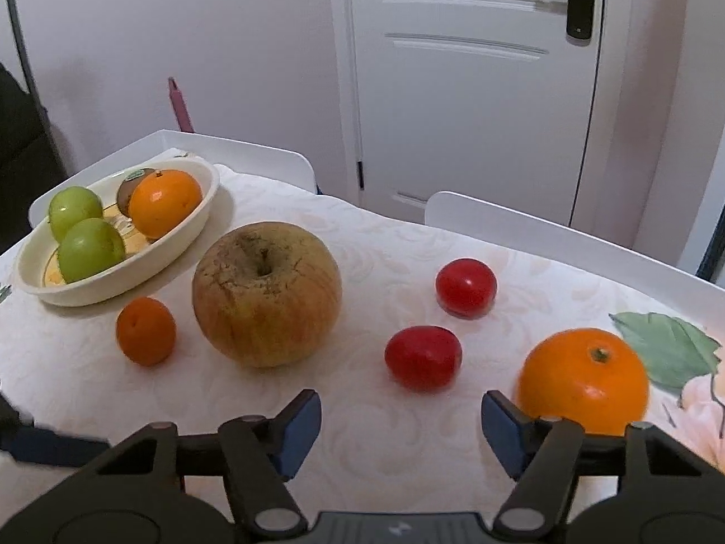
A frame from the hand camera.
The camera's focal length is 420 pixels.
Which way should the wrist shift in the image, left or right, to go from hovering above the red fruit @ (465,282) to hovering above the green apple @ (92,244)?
left
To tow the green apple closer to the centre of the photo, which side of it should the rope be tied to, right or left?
right
